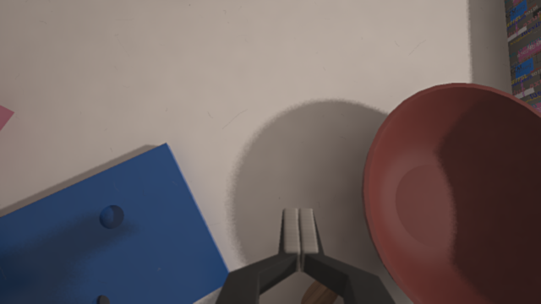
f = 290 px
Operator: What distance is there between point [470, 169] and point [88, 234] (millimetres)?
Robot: 270
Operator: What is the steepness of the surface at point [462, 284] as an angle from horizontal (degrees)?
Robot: 46
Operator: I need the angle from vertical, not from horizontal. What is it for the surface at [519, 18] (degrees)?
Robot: 0
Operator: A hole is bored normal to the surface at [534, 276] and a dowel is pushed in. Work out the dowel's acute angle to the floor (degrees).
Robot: 33
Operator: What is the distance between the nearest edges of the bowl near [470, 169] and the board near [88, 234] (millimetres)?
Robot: 87
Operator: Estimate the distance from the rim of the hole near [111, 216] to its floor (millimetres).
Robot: 5
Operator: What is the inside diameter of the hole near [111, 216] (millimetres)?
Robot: 15
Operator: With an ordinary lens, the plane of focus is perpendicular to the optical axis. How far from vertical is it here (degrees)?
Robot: 75
